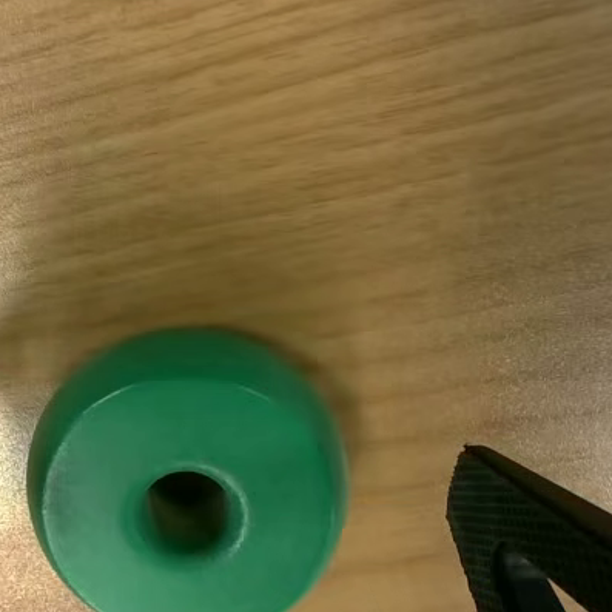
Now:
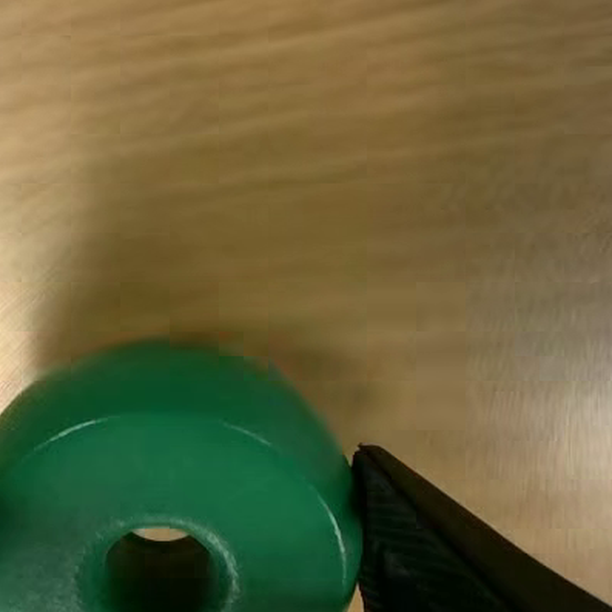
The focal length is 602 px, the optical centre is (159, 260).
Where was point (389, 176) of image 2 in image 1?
[255, 242]
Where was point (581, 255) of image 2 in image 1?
[447, 302]
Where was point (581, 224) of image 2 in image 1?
[442, 273]
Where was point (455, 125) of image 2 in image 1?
[309, 192]
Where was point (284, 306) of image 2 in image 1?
hidden
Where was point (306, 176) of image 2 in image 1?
[179, 247]
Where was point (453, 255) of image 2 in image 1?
[326, 309]
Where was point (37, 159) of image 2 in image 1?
out of view
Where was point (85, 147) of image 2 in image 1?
out of view
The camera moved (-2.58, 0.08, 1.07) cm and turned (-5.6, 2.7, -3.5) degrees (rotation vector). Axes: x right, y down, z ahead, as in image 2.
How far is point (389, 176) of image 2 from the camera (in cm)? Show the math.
In image 1: (255, 242)
Lens distortion: small
With the camera's turn undone = (255, 242) rotated by (5.6, -2.7, 3.5) degrees = (229, 188)
Shift in x = 229 − 389 = -160 px
Pixels from centre = 229 − 159 = 70 px
Depth = (focal length × move right − pixels from centre × move ahead) ÷ shift = (602 × (-2.58) − 70 × 1.07) ÷ (-160) = (-1553.16 − 74.9) ÷ (-160) = -1628.06 ÷ (-160) = 10.2 cm
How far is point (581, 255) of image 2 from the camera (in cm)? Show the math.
In image 1: (447, 302)
Lens distortion: too large to triangulate
Depth ≈ 10.5 cm
